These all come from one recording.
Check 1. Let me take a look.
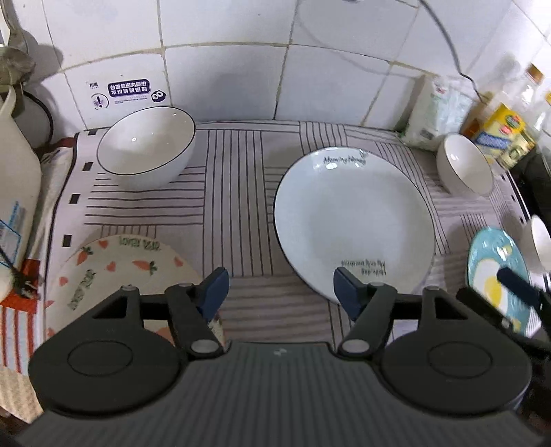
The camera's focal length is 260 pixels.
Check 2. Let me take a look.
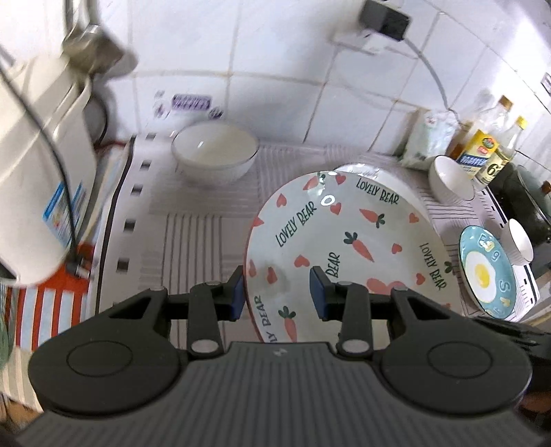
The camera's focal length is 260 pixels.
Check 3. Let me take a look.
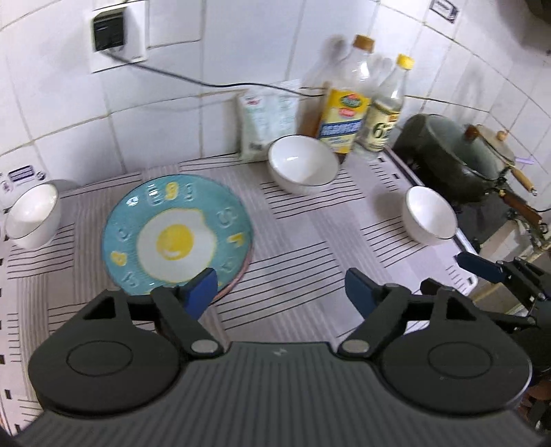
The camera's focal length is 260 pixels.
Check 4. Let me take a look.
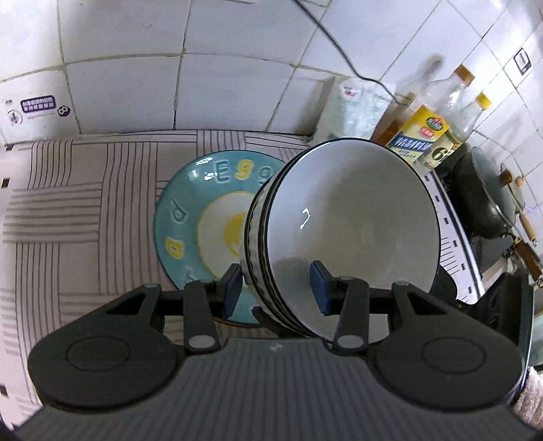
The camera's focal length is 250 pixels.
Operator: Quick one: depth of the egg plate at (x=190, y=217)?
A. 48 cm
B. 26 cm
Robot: B
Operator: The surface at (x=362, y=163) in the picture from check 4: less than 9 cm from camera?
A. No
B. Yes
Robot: A
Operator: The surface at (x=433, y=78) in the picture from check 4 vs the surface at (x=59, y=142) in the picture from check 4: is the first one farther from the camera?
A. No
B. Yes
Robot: B
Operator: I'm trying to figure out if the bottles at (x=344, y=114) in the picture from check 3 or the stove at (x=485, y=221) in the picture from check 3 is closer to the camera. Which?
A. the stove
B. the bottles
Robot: B
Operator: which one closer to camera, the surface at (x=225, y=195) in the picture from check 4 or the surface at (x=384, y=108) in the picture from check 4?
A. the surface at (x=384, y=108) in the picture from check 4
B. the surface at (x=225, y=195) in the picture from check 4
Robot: B
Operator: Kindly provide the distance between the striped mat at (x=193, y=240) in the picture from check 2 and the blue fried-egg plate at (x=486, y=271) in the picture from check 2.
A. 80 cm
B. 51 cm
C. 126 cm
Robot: B
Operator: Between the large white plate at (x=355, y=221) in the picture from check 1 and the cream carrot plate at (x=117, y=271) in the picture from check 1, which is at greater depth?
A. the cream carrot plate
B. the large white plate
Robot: B
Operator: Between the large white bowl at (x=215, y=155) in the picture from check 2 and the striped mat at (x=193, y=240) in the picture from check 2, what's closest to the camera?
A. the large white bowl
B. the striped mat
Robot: B
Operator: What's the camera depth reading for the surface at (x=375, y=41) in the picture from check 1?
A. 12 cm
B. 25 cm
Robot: B
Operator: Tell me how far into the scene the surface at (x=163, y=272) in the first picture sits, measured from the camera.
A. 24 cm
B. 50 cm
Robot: A
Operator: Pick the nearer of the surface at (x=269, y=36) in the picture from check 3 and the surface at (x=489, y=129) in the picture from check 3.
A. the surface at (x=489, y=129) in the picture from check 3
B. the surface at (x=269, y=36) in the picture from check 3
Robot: B
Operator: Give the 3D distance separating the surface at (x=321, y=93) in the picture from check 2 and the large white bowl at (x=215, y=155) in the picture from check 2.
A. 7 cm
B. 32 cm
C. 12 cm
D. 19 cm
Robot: D
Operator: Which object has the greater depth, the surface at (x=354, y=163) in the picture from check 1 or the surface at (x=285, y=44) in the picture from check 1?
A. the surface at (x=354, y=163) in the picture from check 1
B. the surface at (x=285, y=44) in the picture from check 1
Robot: A
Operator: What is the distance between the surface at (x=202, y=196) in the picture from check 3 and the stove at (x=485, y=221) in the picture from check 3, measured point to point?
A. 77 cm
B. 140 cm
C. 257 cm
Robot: A
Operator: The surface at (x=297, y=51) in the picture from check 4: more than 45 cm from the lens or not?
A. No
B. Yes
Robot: A
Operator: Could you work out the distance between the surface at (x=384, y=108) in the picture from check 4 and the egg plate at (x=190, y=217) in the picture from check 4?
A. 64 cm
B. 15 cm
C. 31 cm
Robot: C
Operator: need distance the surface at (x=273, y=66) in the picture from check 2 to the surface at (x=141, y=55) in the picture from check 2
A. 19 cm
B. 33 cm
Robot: A
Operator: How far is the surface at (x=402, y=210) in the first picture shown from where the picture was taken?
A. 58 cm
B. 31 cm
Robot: B
